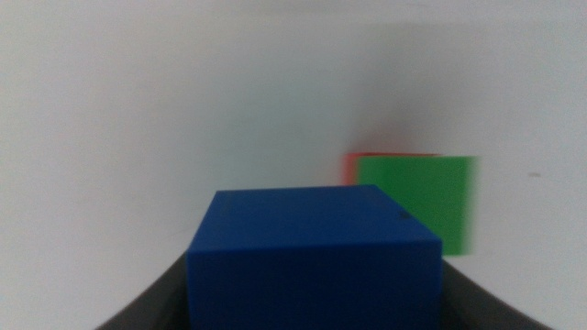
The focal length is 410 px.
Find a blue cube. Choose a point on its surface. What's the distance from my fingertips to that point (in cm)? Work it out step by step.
Where the fingertips would meet: at (310, 267), depth ≈ 11.9 cm
Blue cube: at (313, 258), depth ≈ 9.2 cm
Forward = object depth - fingertip depth = 9.2 - 11.9 = -2.7 cm
Right of the fingertips ≈ 0.0 cm
Down from the fingertips ≈ -0.8 cm
Total distance = sqrt(forward^2 + right^2 + down^2) = sqrt((-2.7)^2 + 0.0^2 + (-0.8)^2) = 2.8 cm
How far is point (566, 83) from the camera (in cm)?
30.5
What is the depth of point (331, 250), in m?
0.093
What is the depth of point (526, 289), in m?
0.308
